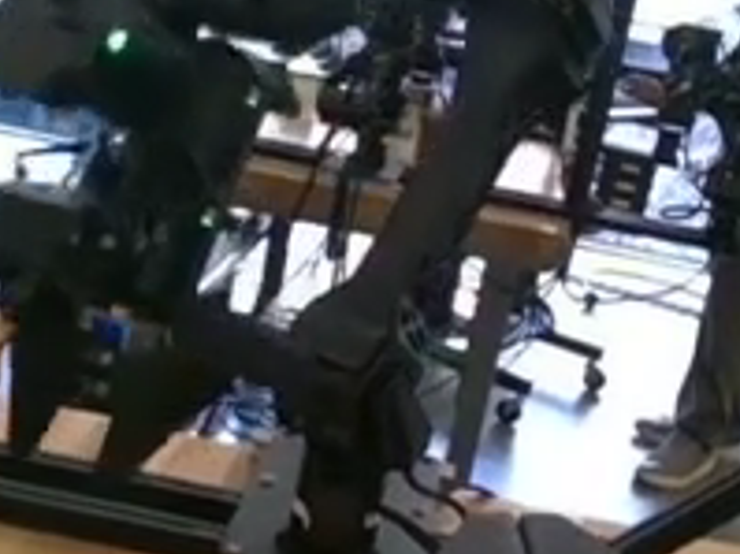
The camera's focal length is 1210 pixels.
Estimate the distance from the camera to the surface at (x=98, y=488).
Approximately 0.817 m.
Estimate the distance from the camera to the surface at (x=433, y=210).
Approximately 0.750 m.
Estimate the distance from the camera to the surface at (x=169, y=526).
Approximately 0.779 m.
